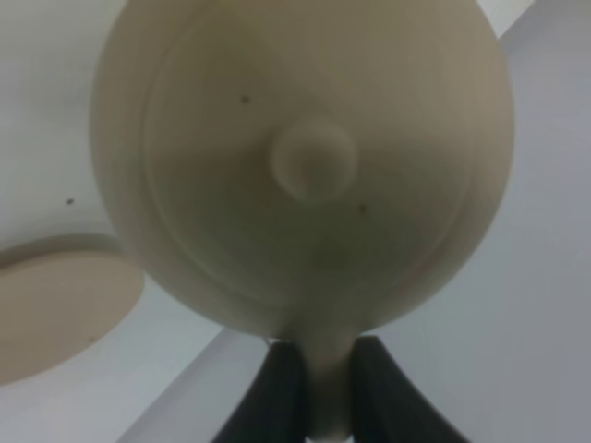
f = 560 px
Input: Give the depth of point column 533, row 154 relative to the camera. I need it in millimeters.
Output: 383mm
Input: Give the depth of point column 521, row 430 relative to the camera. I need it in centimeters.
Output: 40cm
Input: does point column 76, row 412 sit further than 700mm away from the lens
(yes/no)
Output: no
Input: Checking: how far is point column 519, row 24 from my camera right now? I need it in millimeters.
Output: 354mm
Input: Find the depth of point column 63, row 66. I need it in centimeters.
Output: 18cm
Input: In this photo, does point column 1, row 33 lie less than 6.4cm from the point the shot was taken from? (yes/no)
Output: no
